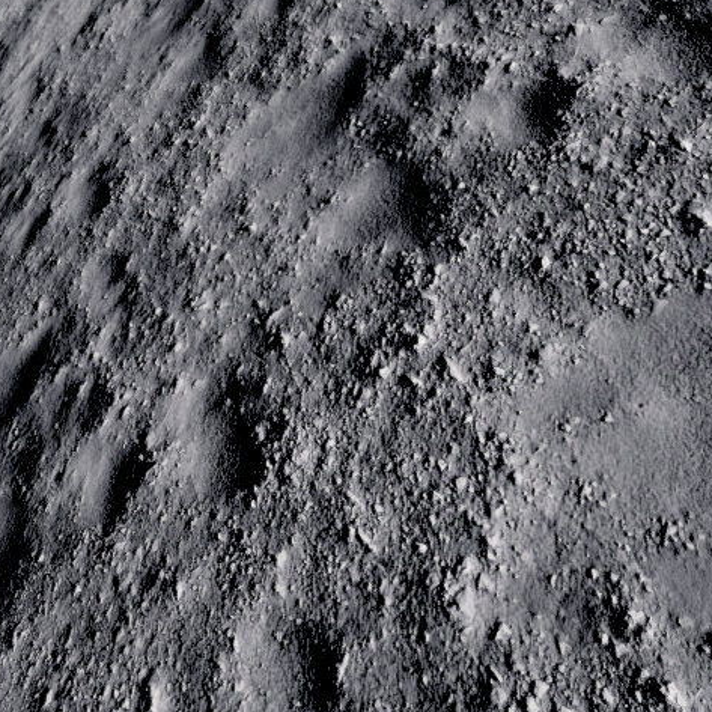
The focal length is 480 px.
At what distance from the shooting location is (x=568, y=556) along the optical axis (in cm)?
219

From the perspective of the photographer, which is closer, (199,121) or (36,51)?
(199,121)

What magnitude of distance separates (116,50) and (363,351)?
7236 mm

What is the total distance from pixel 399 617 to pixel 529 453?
1.07 m

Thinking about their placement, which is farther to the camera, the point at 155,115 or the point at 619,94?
the point at 155,115

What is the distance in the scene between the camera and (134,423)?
3.81 metres

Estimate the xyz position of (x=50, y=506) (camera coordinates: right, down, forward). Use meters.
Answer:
(-2.38, 1.19, 3.78)

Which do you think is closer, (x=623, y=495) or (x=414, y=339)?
(x=623, y=495)

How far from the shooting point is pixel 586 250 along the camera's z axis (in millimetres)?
2880

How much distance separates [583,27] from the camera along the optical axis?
3748mm

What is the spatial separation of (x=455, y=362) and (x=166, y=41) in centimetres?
672

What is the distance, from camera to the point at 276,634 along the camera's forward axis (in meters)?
2.58

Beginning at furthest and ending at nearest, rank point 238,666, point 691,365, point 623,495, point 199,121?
point 199,121 → point 238,666 → point 691,365 → point 623,495

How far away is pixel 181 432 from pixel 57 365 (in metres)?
1.89

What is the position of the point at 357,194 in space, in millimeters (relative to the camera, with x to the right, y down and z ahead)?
(19, -1285, 3944)

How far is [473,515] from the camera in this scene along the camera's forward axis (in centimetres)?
244

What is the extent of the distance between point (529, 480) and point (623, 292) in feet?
3.91

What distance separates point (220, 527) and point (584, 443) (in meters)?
2.22

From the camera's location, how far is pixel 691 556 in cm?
200

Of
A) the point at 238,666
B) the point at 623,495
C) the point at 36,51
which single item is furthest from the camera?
the point at 36,51

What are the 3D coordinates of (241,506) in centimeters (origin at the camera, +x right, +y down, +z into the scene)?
(-72, 96, 304)

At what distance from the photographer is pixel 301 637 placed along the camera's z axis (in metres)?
2.51

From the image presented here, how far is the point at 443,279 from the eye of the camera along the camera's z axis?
3.21 metres
